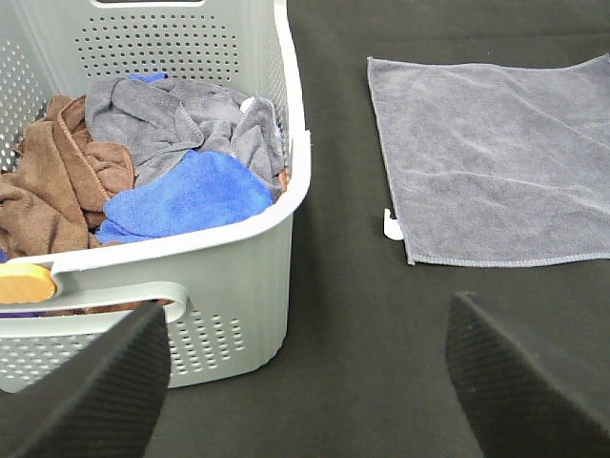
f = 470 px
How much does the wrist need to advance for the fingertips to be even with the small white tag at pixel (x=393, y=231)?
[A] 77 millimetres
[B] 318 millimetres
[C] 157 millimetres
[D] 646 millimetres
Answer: [B]
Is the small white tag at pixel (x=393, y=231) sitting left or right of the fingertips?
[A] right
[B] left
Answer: [A]
